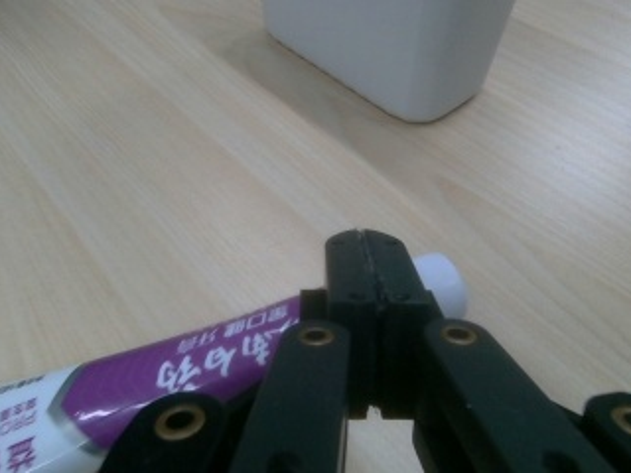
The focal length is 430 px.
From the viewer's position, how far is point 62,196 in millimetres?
209

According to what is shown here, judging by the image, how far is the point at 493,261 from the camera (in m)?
0.188

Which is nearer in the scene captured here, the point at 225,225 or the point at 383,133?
the point at 225,225

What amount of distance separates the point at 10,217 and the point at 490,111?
0.838 ft

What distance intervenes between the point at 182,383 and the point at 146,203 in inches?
4.02

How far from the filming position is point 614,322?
0.171m

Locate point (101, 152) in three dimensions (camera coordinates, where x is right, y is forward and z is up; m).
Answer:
(-0.112, 0.226, 0.044)

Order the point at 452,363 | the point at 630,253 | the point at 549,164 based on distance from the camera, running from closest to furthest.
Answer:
the point at 452,363, the point at 630,253, the point at 549,164

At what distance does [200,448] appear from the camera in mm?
52

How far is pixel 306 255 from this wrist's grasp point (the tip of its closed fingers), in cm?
7.9

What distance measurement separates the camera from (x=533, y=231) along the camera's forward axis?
0.197 m

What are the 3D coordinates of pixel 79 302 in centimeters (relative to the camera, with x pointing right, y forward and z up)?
(-9.7, 17.7, -2.7)

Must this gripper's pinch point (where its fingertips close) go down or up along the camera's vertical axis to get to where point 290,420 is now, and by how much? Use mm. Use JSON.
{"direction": "down", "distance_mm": 16}

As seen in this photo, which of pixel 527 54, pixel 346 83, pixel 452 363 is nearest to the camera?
pixel 452 363

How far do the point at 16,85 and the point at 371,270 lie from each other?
0.274 m

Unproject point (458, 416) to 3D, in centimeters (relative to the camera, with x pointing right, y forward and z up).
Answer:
(1.9, 5.7, -2.4)

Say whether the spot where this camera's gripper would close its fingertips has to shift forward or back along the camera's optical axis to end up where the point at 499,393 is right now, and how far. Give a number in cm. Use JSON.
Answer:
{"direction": "back", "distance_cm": 5.6}

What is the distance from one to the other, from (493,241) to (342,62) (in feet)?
0.423

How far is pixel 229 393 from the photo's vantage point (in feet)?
0.450

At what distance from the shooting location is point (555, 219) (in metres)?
0.200

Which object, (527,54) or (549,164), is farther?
(527,54)

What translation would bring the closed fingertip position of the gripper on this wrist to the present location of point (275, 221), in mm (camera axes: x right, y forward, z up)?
(-29, 88, 13)

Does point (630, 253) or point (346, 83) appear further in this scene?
point (346, 83)

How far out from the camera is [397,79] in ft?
0.704

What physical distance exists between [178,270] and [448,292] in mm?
112

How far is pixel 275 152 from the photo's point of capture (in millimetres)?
226

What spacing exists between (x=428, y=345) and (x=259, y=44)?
0.265m
